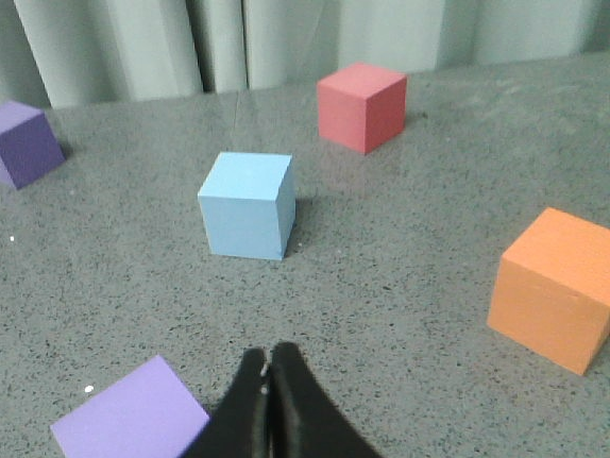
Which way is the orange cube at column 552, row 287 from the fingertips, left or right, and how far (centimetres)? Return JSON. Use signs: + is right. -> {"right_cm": 15}
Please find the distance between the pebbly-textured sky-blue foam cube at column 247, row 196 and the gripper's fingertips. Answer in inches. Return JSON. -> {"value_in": 11}
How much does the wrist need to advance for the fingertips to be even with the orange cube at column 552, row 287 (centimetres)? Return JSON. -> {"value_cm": 16}
